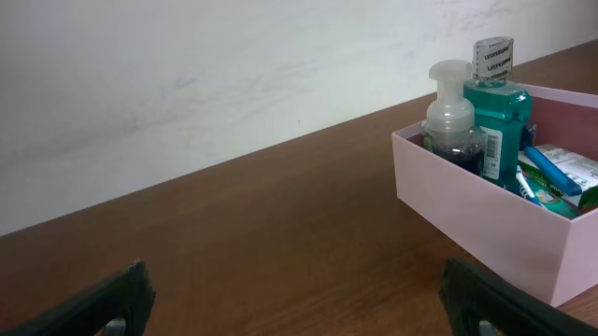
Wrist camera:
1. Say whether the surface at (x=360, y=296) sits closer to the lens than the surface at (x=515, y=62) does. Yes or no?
yes
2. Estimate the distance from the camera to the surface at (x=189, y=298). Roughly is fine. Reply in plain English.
The surface at (x=189, y=298) has a depth from the camera of 0.33 m.
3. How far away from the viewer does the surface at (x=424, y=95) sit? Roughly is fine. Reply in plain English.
In this image, the depth of the surface at (x=424, y=95) is roughly 0.68 m.
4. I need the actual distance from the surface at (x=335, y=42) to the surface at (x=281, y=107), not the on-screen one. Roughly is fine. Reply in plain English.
A string stretched from the surface at (x=335, y=42) to the surface at (x=281, y=107) would measure 0.16 m.
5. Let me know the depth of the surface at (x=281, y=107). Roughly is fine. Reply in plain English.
Measured from the camera, the surface at (x=281, y=107) is 0.61 m away.
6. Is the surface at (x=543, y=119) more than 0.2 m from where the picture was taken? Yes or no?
yes
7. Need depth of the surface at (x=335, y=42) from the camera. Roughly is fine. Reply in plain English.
Measured from the camera, the surface at (x=335, y=42) is 0.58 m away.
